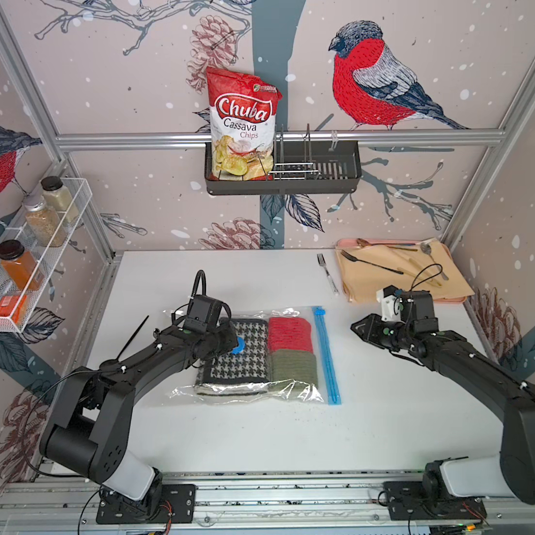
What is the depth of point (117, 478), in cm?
53.6
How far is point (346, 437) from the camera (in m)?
0.838
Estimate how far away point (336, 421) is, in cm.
85.5
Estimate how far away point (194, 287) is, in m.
0.747
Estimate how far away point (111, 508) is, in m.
0.736
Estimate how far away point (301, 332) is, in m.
0.990
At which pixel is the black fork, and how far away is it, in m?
(393, 271), 1.174 m
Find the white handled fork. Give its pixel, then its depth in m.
(335, 290), 1.114 m
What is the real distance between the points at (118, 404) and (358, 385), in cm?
64.5
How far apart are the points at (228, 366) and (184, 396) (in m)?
0.130
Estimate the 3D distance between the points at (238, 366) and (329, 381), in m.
0.239
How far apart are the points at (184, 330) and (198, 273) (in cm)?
14.3
